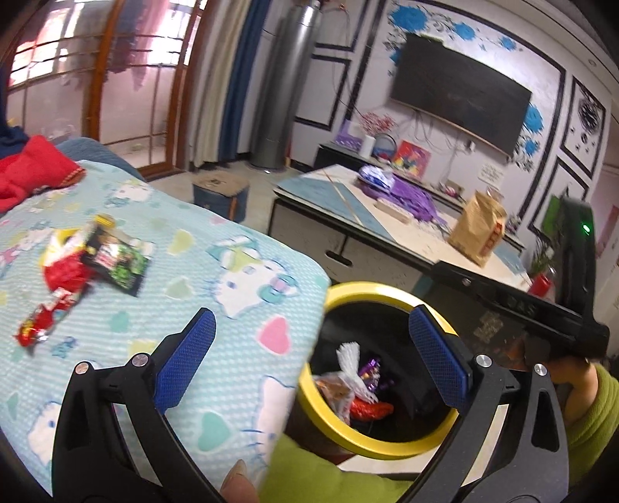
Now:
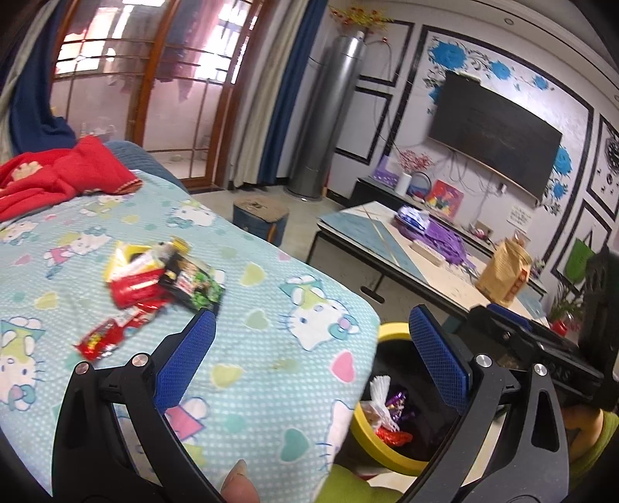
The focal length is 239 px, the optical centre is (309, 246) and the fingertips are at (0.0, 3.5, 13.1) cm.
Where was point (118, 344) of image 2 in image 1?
[49, 329]
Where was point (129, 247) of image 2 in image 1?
[62, 232]
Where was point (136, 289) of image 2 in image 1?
[65, 272]
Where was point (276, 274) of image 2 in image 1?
[205, 238]
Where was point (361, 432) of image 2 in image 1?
[314, 412]
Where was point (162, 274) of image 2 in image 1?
[84, 251]
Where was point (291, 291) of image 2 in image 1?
[220, 254]
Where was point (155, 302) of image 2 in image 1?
[80, 282]
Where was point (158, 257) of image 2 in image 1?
[86, 236]
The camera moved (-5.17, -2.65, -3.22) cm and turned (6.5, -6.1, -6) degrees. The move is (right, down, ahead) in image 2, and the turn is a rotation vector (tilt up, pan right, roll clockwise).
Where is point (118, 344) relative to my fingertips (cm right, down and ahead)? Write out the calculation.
Match in image 1: (49, 329)
Lens distortion: too large to triangulate
Depth ≈ 15.0 cm
Right of the camera ≈ -17.3 cm
Down from the camera ≈ 8.9 cm
From the fingertips = (right, down, depth) - fingertips = (-17.3, 8.9, 15.0) - (0.0, 3.5, 13.1) = (-17.3, 5.4, 1.9) cm
Would closing now pinch that exact spot? no
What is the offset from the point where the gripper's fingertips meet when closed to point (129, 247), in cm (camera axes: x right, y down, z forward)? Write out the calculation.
Match in image 1: (62, 232)
Lens distortion: too large to triangulate
Depth ≈ 22.7 cm
Right of the camera ≈ -21.6 cm
Down from the camera ≈ 0.0 cm
From the fingertips = (right, down, depth) - fingertips = (-21.6, 0.0, 22.7) - (0.0, 3.5, 13.1) = (-21.6, -3.5, 9.6) cm
Would closing now pinch that exact spot? no
